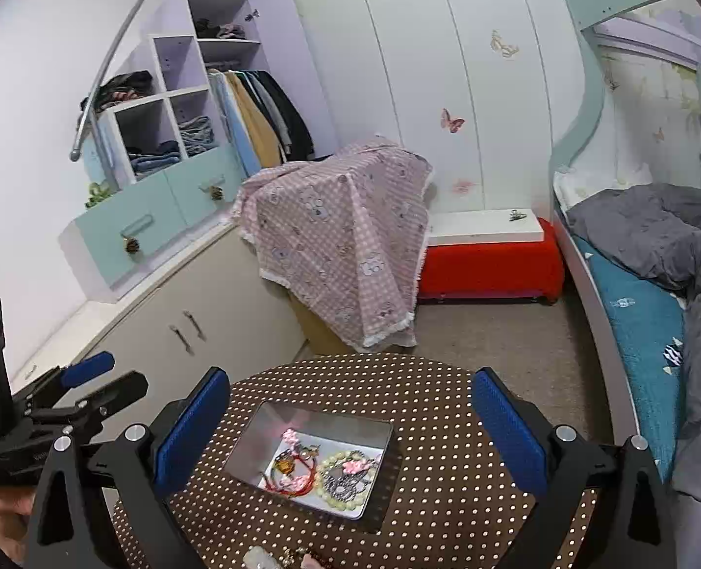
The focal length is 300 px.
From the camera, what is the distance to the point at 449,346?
1281 millimetres

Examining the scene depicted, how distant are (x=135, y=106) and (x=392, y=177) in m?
1.036

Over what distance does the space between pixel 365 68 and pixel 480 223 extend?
38.36 inches

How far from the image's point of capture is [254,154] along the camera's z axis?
3.760 feet

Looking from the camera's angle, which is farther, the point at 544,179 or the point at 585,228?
the point at 544,179

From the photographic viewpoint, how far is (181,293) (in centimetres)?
84.4

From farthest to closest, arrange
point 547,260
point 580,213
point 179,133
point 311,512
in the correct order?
point 547,260 > point 580,213 > point 179,133 > point 311,512

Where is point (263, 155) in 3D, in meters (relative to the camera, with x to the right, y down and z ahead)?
(-0.373, -0.555, 1.181)

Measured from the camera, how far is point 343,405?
34.5 centimetres

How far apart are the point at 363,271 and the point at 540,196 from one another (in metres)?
1.091

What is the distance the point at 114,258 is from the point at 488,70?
1.684 metres

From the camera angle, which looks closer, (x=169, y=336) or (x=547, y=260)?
(x=169, y=336)

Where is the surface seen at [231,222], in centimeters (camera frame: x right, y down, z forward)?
(-44.1, -23.3, 105.0)

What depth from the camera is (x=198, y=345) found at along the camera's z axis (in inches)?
35.19

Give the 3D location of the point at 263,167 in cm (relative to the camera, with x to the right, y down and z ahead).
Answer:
(-37.0, -50.1, 118.9)

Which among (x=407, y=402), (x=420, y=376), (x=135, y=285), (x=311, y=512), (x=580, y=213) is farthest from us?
(x=580, y=213)

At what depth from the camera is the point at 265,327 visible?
1206mm

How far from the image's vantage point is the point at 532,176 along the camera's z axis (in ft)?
4.171

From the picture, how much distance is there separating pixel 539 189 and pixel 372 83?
101.0cm

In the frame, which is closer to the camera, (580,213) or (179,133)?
(179,133)

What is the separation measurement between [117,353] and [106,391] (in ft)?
2.320

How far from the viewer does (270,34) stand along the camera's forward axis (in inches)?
45.82

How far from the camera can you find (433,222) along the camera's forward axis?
1504 millimetres
